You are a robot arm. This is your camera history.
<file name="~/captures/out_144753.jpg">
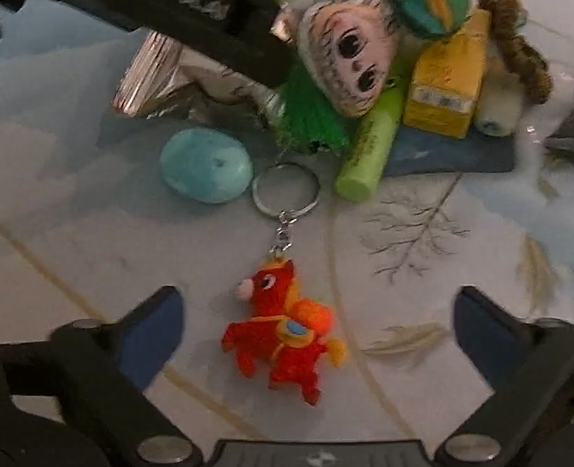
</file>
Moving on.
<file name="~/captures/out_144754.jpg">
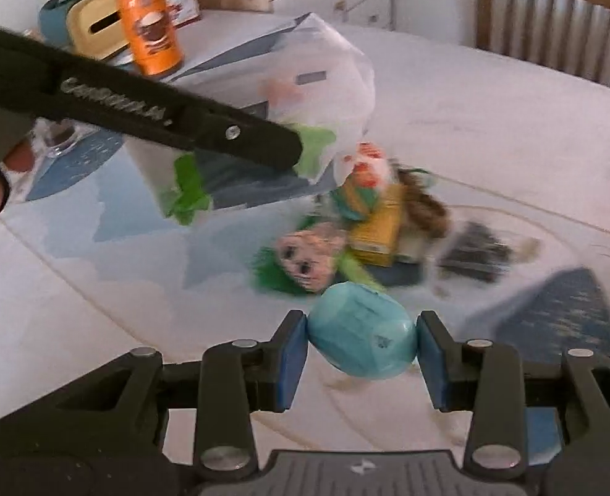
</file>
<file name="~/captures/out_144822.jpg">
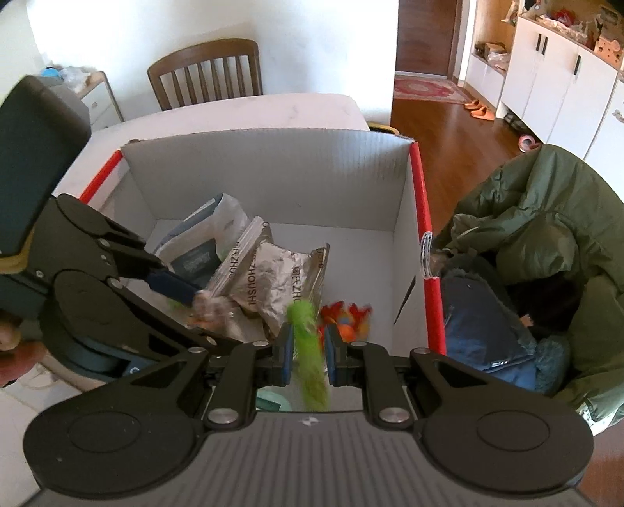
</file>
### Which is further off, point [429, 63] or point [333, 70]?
point [429, 63]

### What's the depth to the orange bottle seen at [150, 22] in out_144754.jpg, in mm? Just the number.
613

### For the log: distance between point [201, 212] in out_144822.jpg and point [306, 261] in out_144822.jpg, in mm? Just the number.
95

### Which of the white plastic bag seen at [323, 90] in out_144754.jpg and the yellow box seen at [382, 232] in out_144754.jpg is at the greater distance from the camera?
yellow box

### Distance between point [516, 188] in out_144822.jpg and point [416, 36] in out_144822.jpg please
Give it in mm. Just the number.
2491

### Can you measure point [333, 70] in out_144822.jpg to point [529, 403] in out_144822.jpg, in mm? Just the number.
1278

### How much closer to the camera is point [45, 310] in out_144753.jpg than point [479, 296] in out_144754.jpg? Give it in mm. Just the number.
154

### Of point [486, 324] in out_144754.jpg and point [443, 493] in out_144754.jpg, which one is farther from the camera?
point [486, 324] in out_144754.jpg

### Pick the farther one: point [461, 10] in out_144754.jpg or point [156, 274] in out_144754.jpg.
point [461, 10] in out_144754.jpg

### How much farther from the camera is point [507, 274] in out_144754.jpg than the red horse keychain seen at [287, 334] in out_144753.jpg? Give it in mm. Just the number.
184

